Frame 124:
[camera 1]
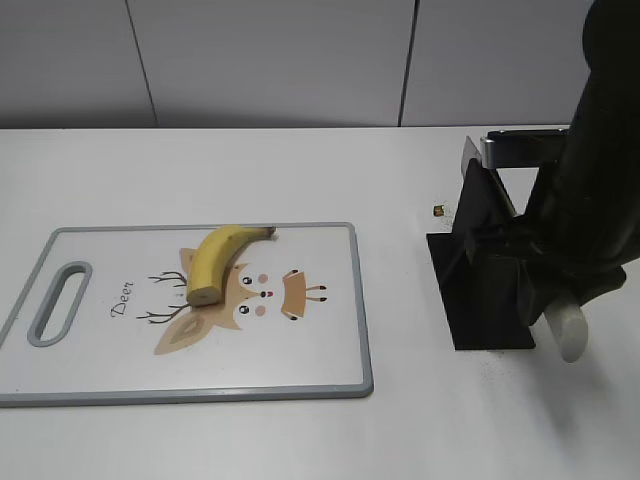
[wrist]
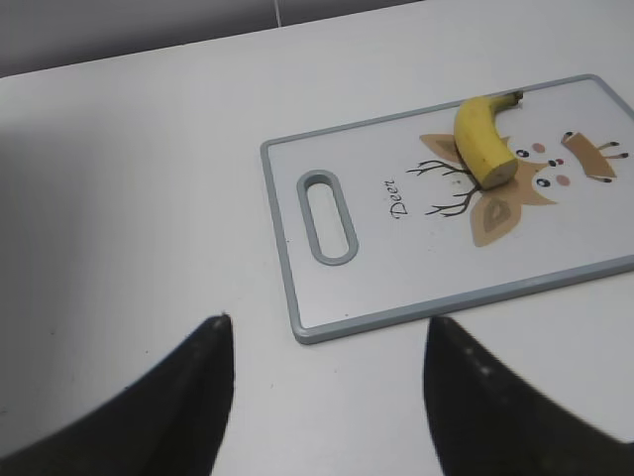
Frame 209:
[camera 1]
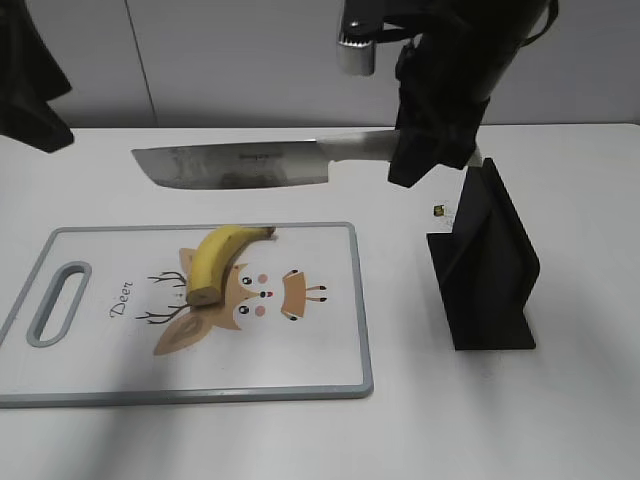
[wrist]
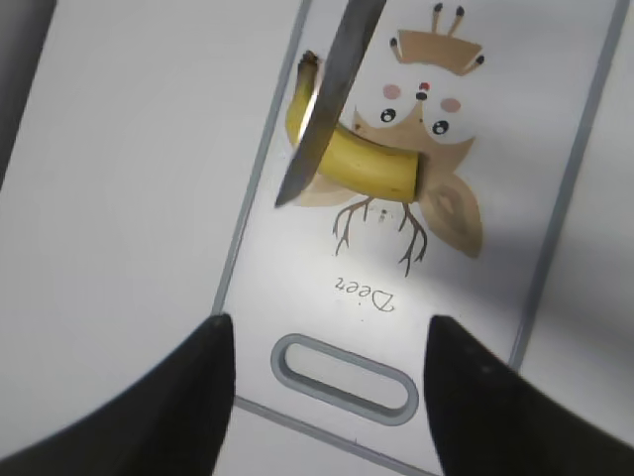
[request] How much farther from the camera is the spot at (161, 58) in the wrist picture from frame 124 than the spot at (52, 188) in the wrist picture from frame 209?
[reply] 19 cm.
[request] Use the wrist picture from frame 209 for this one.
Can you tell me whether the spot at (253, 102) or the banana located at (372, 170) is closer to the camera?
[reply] The banana located at (372, 170).
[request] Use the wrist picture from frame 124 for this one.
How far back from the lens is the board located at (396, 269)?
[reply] 39 cm.
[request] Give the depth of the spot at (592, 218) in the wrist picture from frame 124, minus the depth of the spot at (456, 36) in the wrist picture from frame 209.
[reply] 7 cm.
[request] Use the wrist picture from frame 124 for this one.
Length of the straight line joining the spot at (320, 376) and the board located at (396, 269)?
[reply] 10 cm.
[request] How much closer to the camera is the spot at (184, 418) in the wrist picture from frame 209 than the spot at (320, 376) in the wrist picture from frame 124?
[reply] 26 cm.
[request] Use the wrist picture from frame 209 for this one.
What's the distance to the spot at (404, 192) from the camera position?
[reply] 31 cm.
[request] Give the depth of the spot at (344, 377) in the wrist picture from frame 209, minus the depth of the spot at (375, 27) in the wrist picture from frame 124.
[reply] -26 cm.
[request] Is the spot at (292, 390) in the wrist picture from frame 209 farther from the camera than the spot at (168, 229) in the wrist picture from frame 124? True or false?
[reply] False.
